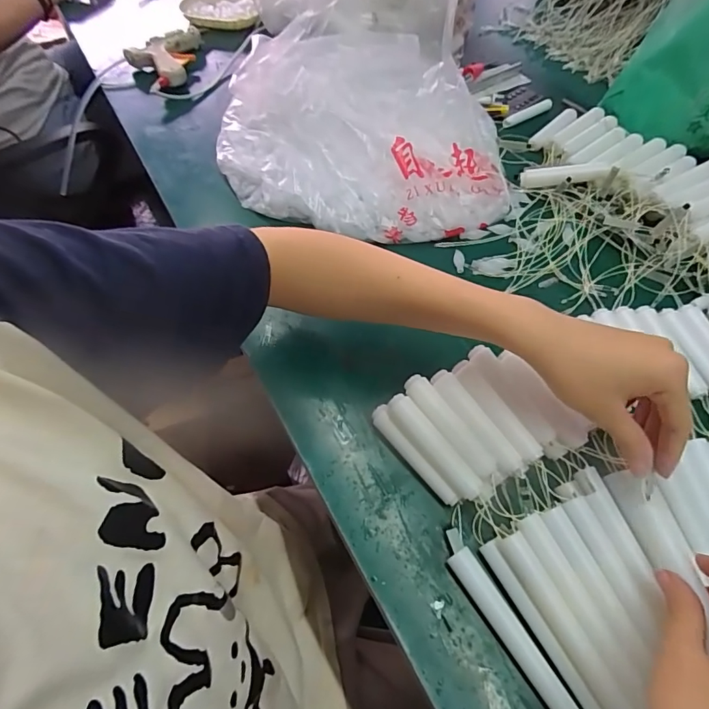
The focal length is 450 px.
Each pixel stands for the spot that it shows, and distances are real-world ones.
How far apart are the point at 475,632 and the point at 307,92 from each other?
21.44 inches

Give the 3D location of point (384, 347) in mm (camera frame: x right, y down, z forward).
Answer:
(27, -7, 404)

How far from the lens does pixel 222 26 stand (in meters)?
0.762

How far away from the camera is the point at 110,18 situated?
2.862 ft

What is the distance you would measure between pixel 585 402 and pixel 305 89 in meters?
0.453

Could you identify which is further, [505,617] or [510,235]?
[510,235]

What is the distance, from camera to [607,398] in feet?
0.920

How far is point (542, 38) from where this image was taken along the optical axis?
734mm

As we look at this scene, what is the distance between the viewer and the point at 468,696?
10.57 inches

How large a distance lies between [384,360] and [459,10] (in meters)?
0.566

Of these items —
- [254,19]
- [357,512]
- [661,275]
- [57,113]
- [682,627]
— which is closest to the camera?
[682,627]

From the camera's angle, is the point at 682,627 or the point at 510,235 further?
the point at 510,235

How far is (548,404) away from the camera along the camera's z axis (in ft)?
1.120

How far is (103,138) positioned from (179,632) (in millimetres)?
1005

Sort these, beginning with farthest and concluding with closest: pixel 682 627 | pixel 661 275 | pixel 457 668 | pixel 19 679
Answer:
pixel 661 275 → pixel 457 668 → pixel 682 627 → pixel 19 679

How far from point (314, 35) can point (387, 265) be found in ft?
1.203

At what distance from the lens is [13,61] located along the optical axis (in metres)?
0.863

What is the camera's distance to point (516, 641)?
0.280m

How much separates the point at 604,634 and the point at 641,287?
321 mm

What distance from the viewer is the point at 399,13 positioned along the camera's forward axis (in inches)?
23.70

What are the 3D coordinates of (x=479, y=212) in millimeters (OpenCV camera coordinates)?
(135, -153, 487)

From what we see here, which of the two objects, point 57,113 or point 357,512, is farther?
point 57,113

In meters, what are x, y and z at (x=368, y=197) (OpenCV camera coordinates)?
(0.015, -0.165, 0.472)
